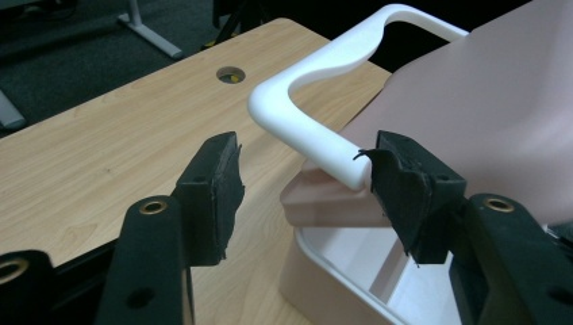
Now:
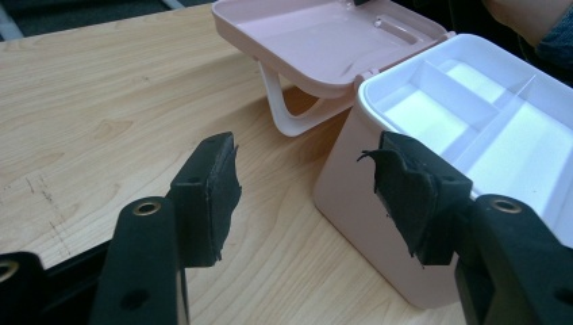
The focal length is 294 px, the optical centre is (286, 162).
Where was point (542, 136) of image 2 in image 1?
hidden
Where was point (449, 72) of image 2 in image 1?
hidden
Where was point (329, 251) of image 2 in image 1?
out of view
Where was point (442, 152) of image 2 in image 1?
[382, 248]
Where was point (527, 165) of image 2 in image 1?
hidden
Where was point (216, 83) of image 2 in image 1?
[178, 162]
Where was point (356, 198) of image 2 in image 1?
[309, 293]
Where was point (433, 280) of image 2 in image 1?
out of view
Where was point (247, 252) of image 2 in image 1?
out of view
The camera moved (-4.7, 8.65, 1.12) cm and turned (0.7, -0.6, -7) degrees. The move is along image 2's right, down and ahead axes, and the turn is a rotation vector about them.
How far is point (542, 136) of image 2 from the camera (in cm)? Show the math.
Same point in image 1: hidden, so can't triangulate
Depth ≈ 26.7 cm
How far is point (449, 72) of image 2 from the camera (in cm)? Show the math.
Same point in image 1: hidden, so can't triangulate
Depth ≈ 28.8 cm
